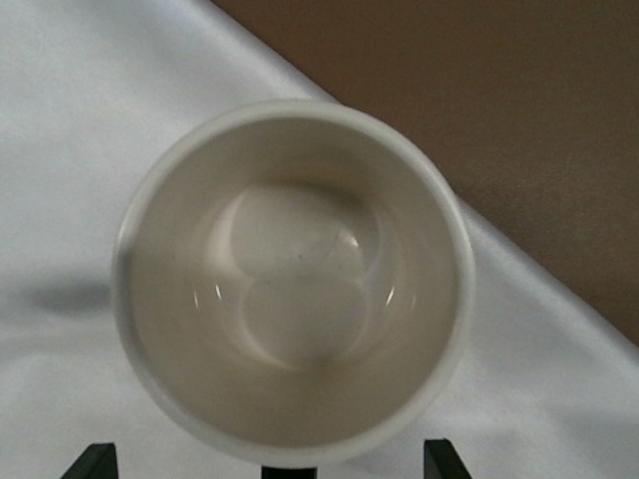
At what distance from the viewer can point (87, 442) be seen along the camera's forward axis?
19.4cm

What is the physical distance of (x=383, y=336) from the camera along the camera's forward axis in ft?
0.576

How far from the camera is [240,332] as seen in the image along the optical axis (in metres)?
0.177

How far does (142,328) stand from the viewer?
0.140 metres

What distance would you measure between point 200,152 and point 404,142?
2.42 inches

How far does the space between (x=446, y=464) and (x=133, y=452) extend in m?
0.123

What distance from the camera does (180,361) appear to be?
0.146 meters

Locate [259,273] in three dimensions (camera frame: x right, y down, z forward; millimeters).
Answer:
(-21, 12, 178)

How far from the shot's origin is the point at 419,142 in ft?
0.644

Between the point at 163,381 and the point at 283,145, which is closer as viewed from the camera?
the point at 163,381

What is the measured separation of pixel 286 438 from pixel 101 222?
0.111 m

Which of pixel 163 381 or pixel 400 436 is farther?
pixel 400 436

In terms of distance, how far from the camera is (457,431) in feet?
0.612

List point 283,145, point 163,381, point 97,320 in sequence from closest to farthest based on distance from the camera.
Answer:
point 163,381 < point 283,145 < point 97,320

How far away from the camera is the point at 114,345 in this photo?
0.196 m

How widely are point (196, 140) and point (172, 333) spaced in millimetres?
57

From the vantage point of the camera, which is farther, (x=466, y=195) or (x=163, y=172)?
(x=466, y=195)

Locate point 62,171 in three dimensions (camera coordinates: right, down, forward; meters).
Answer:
(-0.100, -0.027, 0.200)

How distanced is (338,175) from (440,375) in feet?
0.234

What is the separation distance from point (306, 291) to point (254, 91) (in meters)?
0.078

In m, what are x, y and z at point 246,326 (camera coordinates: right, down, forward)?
(-0.025, 0.030, 0.177)

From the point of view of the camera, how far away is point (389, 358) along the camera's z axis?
170 mm

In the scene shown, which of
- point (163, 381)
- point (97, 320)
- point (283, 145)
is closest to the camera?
point (163, 381)
